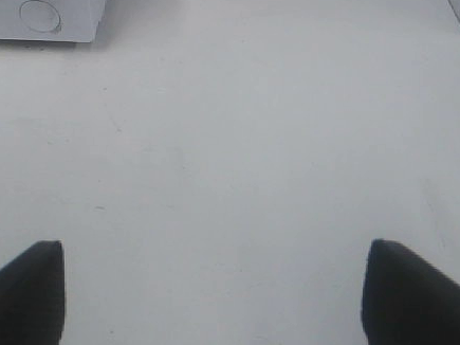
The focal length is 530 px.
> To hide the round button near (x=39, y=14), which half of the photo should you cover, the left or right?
left
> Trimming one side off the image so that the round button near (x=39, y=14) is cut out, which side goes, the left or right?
left
